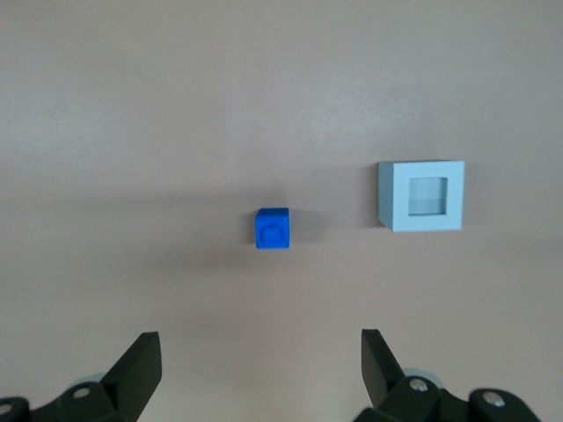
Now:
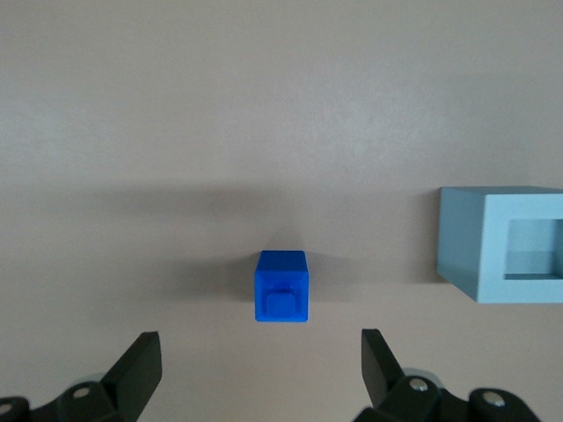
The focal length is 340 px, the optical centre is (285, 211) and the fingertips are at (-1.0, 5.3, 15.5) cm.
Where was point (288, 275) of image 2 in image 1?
[275, 218]
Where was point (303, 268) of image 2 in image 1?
[286, 214]
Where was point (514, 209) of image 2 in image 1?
[413, 172]
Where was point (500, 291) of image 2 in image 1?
[406, 223]
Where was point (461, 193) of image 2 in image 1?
[385, 164]
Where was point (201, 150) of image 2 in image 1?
[217, 142]
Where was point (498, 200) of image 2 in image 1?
[402, 166]
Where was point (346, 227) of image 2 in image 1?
[315, 190]
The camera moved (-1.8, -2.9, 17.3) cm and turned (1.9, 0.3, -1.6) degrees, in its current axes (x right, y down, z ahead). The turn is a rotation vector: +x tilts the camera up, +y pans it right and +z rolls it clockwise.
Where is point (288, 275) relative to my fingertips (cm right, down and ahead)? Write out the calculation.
Match in image 1: (275, 218)
Lens distortion: small
Corrected for the turn = (275, 218) rotated by (-1.9, -0.3, 1.6) degrees = (273, 229)
Disparity in y = 229 - 275 = -46 px
Pixels from centre = 229 - 211 = 18 px
Depth = (focal length * move down - pixels from centre * move ahead) / disparity = (340 * (-2.9) - 18 * 17.3) / (-46) = (-986 - 311.4) / (-46) = -1297.4 / (-46) = 28.2 cm
Right of the camera = (x - centre x) * depth / focal length = (288 - 285) * 28.2 / 340 = 0.2 cm
Down from the camera = (y - centre y) * depth / focal length = (275 - 211) * 28.2 / 340 = 5.3 cm
Offset = (right, down, depth) - fingertips = (0.2, 5.3, 28.2) - (-1.0, 5.3, 15.5) = (1.2, 0.0, 12.7) cm
Would closing now pinch that exact spot? no
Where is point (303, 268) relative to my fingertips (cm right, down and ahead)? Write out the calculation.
Match in image 1: (286, 214)
Lens distortion: small
Corrected for the turn = (286, 214) rotated by (-1.9, -0.3, 1.6) degrees = (284, 225)
Disparity in y = 225 - 268 = -43 px
Pixels from centre = 225 - 211 = 14 px
Depth = (focal length * move down - pixels from centre * move ahead) / disparity = (340 * (-2.9) - 14 * 17.3) / (-43) = (-986 - 242.2) / (-43) = -1228.2 / (-43) = 28.6 cm
Right of the camera = (x - centre x) * depth / focal length = (303 - 285) * 28.6 / 340 = 1.5 cm
Down from the camera = (y - centre y) * depth / focal length = (268 - 211) * 28.6 / 340 = 4.8 cm
Offset = (right, down, depth) - fingertips = (1.5, 4.8, 28.6) - (-1.0, 5.3, 15.5) = (2.5, -0.5, 13.1) cm
Would closing now pinch that exact spot? no
